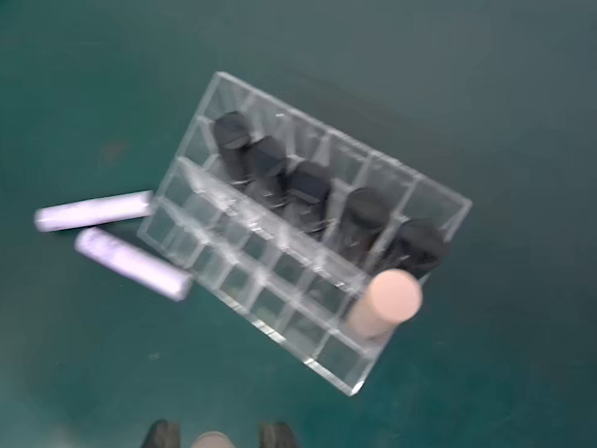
which is deeper point (150, 380) or point (290, 18)
Answer:
point (290, 18)
From the camera, how far is point (466, 379)? A rough figure will do.
Answer:
0.26 m
Point (290, 18) from point (466, 379), distance? A rough figure will do.
Answer:
0.27 m
Find the depth of point (63, 25). A rough figure will do.
Answer:
0.34 m
How far into the scene is point (119, 100), counting from the camera? A rough figure will do.
Answer:
0.31 m
Give me the depth of point (3, 146). A rough figure will do.
Answer:
0.30 m
